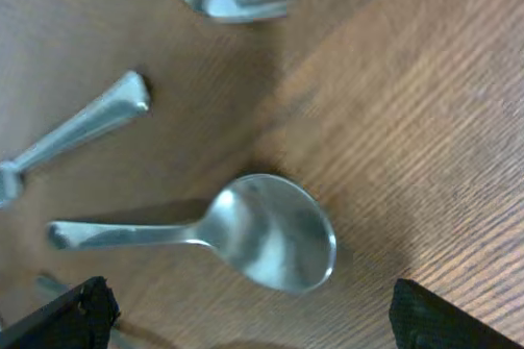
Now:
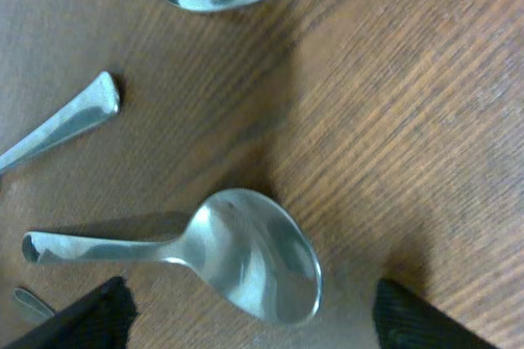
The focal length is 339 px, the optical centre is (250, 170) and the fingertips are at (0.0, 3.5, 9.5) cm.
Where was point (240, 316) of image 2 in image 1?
[256, 291]
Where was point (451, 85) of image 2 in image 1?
[444, 83]
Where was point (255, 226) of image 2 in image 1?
[275, 206]
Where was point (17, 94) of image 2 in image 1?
[46, 92]
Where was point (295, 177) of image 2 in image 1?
[309, 164]
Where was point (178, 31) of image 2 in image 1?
[206, 38]
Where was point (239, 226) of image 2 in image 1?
[259, 207]
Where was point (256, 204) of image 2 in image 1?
[277, 186]
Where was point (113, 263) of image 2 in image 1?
[136, 247]
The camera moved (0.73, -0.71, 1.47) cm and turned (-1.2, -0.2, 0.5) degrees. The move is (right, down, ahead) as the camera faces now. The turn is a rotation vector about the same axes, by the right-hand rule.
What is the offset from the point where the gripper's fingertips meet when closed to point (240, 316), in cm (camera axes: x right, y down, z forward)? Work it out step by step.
In image 1: (256, 291)
Lens distortion: small
With the camera's turn undone = (256, 291) rotated by (1.2, 0.2, -0.5) degrees = (258, 283)
Disparity in y = 283 - 316 = -33 px
Pixels from centre = 283 - 170 = 113 px
Depth = (focal length * move down - pixels from centre * move ahead) / disparity = (339 * (-0.71) - 113 * 1.47) / (-33) = (-240.69 - 166.11) / (-33) = -406.8 / (-33) = 12.3 cm
Right of the camera = (x - centre x) * depth / focal length = (240 - 250) * 12.3 / 339 = -0.4 cm
Down from the camera = (y - centre y) * depth / focal length = (316 - 170) * 12.3 / 339 = 5.3 cm
Offset = (right, down, depth) - fingertips = (-0.4, 5.3, 12.3) - (0.0, 3.5, 9.5) = (-0.4, 1.8, 2.8) cm
Between the fingers? no
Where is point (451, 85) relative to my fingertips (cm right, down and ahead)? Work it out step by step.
In image 1: (444, 83)
Lens distortion: small
With the camera's turn undone = (444, 83) rotated by (1.2, 0.2, -0.5) degrees = (446, 73)
Disparity in y = 73 - 85 = -12 px
Pixels from centre = 73 - 170 = -97 px
Depth = (focal length * move down - pixels from centre * move ahead) / disparity = (339 * (-0.71) - (-97) * 1.47) / (-12) = (-240.69 - (-142.59)) / (-12) = -98.1 / (-12) = 8.2 cm
Right of the camera = (x - centre x) * depth / focal length = (451 - 250) * 8.2 / 339 = 4.9 cm
Down from the camera = (y - centre y) * depth / focal length = (85 - 170) * 8.2 / 339 = -2.1 cm
Offset = (right, down, depth) - fingertips = (4.9, -2.1, 8.2) - (0.0, 3.5, 9.5) = (4.9, -5.6, -1.3) cm
Between the fingers? no
